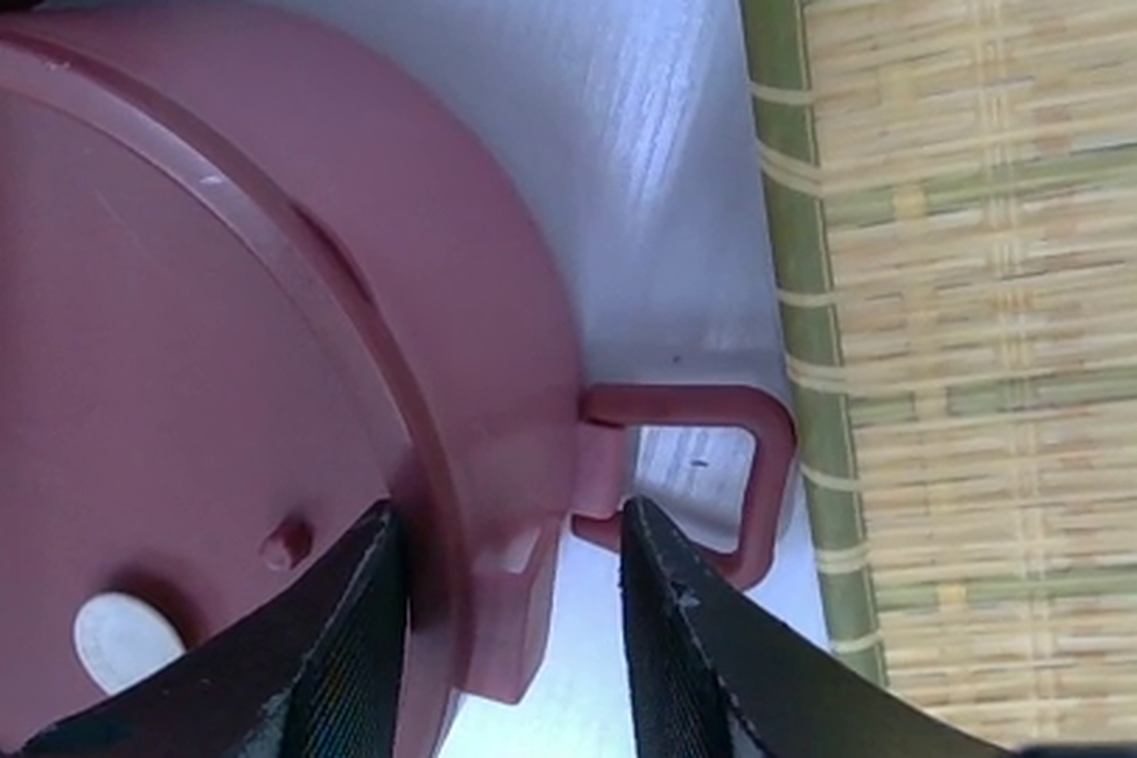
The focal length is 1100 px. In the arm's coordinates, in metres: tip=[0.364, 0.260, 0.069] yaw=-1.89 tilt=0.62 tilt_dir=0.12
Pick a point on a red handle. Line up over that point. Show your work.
Red handle: at (613, 405)
Spot straight below the gripper: (587, 411)
Error right in the image ≈ 0.003 m
Error up in the image ≈ -0.001 m
Image right, in the arm's axes = (cos(yaw), sin(yaw)) = (cos(-1.89), sin(-1.89)) = (-0.314, -0.949)
Image up, in the arm's axes = (-sin(yaw), cos(yaw)) = (0.949, -0.314)
Move = error right × image right + error up × image up = 0.003 × (-0.314, -0.949) + (-0.001) × (0.949, -0.314) = (-0.002, -0.003) m
Goal = tip + move = (0.364, 0.260) + (-0.002, -0.003) = (0.362, 0.257) m
Length of the move = √((-0.002)² + (-0.003)²) = 0.004 m
Already lined up (within 0.02 m)? 0.004 < 0.02, so yes
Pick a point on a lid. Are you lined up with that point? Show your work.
Lid: at (77, 386)
Spot straight below the gripper: (587, 411)
Error right in the image ≈ -0.070 m
Error up in the image ≈ 0.010 m
Image right, in the arm's axes = (cos(yaw), sin(yaw)) = (cos(-1.89), sin(-1.89)) = (-0.314, -0.949)
Image up, in the arm's axes = (-sin(yaw), cos(yaw)) = (0.949, -0.314)
Move = error right × image right + error up × image up = -0.070 × (-0.314, -0.949) + 0.010 × (0.949, -0.314) = (0.031, 0.063) m
Goal = tip + move = (0.364, 0.260) + (0.031, 0.063) = (0.395, 0.323) m
Length of the move = √(0.031² + 0.063²) = 0.070 m
Lined up (within 0.02 m)? 0.070 ≥ 0.02, so no
